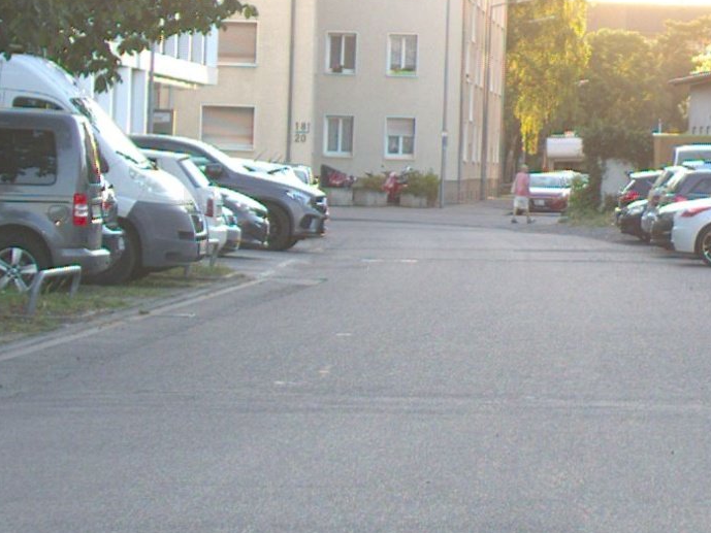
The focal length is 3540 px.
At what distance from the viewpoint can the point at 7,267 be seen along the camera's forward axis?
28.7 metres

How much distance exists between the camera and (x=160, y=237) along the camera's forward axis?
38.1m

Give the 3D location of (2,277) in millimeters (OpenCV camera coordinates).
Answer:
(-2839, 90, 28528)

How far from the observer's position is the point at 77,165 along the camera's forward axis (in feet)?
109

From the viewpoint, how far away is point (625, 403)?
20.3 meters

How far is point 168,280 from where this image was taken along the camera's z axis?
36.5 meters

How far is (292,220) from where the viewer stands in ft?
168

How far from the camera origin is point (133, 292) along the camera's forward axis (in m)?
34.1

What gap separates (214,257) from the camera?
4061cm

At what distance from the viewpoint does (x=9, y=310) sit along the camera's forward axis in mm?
29723

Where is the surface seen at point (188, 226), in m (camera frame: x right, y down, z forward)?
(-1.79, -0.43, 38.13)

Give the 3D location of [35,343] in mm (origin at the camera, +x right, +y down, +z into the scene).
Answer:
(-2358, 567, 26194)
